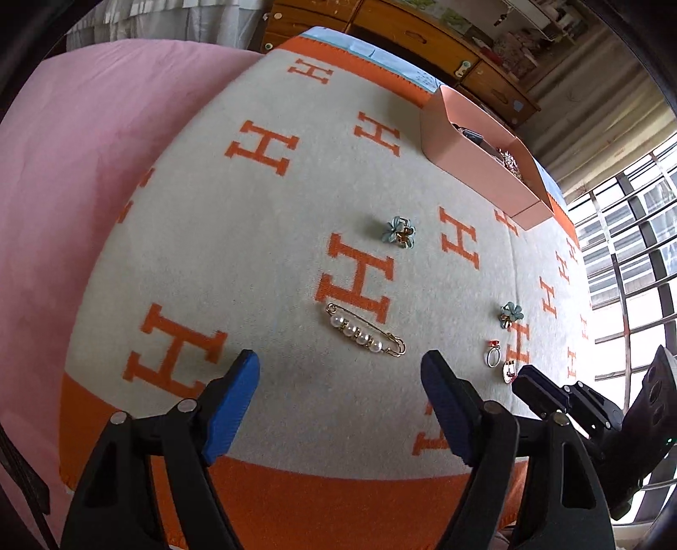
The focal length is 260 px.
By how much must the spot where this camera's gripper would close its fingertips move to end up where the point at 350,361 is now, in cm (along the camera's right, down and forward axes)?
(0.8, 0.6, 0.8)

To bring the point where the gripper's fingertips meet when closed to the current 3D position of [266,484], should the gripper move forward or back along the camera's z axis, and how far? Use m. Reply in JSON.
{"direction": "back", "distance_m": 0.027}

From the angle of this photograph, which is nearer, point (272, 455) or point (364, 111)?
point (272, 455)

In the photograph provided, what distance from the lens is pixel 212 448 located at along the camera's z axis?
0.203 ft

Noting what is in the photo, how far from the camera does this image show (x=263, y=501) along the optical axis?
3.91 inches

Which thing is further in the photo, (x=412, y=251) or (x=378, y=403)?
(x=412, y=251)

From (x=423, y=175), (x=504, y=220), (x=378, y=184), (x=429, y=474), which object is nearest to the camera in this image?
(x=429, y=474)

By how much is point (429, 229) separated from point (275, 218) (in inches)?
4.57

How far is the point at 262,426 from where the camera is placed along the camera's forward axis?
0.373ft

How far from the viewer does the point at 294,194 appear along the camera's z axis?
0.16 m

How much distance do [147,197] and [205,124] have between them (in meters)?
0.07

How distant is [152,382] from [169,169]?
0.13 m

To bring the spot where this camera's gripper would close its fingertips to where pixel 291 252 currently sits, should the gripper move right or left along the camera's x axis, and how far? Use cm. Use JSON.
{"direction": "left", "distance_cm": 2.5}

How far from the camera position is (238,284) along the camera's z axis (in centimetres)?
13.0

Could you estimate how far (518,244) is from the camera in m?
0.24

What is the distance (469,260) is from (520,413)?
0.506ft

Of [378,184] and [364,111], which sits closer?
[378,184]

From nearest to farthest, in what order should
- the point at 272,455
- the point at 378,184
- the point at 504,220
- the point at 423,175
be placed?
1. the point at 272,455
2. the point at 378,184
3. the point at 423,175
4. the point at 504,220

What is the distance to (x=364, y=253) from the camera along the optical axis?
0.530 ft

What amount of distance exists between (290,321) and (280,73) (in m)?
0.24

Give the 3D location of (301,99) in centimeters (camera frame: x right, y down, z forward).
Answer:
(-3.2, -16.9, 18.9)

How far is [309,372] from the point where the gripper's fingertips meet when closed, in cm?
1.7

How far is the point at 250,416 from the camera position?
113mm

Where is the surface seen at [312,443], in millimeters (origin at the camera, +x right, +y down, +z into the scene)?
(-13, 83, 119)

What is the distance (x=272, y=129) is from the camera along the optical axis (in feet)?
0.55

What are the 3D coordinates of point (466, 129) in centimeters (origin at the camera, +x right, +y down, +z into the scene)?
(14.3, -17.2, 22.1)

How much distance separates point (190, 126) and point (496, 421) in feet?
0.79
